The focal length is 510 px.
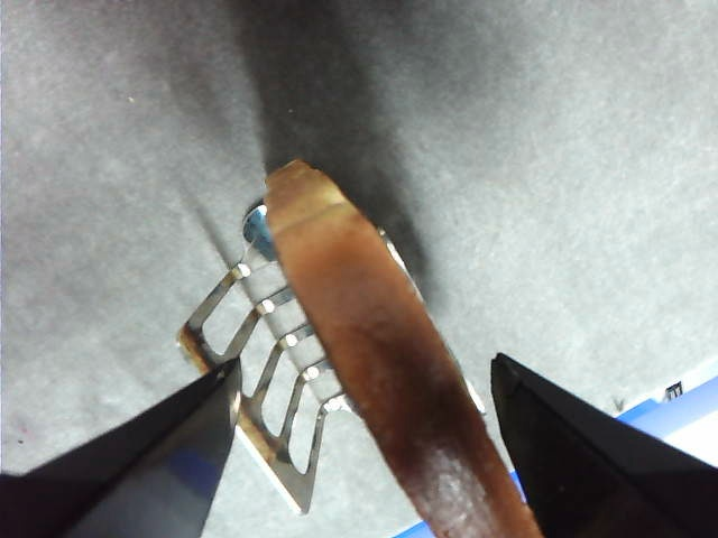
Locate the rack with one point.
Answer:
(265, 371)

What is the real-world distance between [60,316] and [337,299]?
0.163m

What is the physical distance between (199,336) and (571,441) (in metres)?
0.128

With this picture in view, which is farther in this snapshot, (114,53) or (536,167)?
(536,167)

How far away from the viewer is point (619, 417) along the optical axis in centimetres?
25.9

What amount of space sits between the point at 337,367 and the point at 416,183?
12.5 centimetres

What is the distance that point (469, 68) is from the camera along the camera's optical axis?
20.8cm

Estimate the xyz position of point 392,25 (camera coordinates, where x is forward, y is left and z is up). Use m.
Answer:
(0.201, -0.010, 0.096)

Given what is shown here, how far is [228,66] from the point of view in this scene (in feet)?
0.654

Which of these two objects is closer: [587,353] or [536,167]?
[536,167]

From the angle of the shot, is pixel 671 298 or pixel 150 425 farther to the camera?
pixel 671 298

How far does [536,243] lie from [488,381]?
0.070 meters

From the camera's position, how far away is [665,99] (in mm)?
219

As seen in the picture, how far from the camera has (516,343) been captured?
0.794 feet

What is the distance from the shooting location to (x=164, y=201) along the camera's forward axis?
0.210 metres

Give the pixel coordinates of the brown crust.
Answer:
[370, 371]

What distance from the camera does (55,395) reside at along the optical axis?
228mm

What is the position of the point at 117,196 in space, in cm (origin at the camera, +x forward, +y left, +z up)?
(20.8, 10.2, 3.0)

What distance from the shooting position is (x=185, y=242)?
21.6 centimetres
